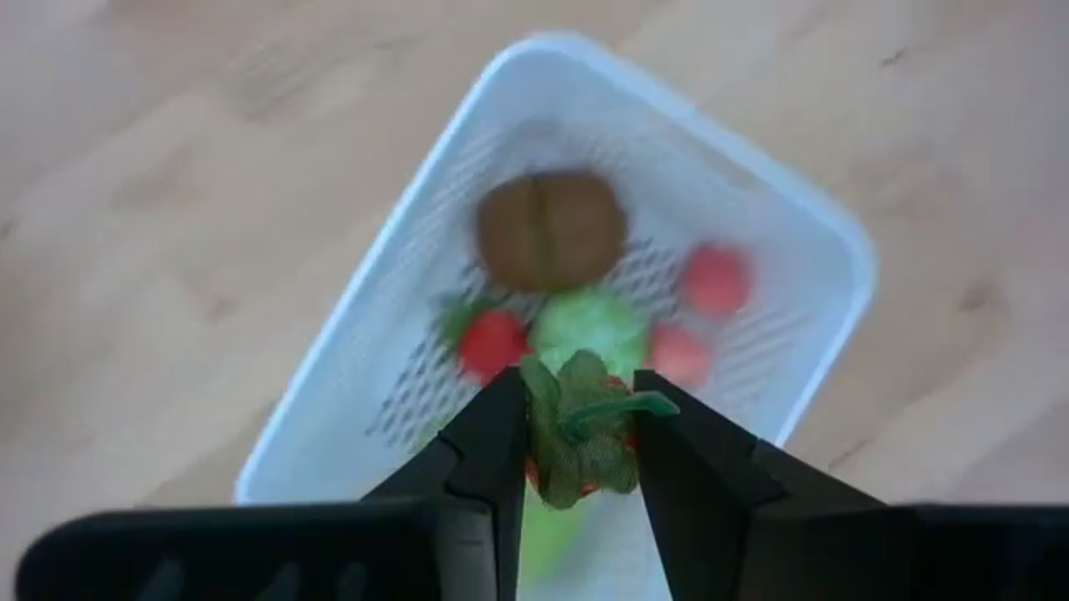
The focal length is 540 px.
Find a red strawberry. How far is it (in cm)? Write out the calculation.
Location: (719, 277)
Edge pixels: (708, 316), (725, 248)
Size in the image = √((725 - 708)² + (316 - 248)²) = 70 px
Real size ≈ 3.2 cm
Distance = focal length × real size / size in the image = 540 × 3.2 / 70 = 24.7 cm
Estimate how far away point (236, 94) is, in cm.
24.3
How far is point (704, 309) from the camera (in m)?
0.252
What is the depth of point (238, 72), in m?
0.242
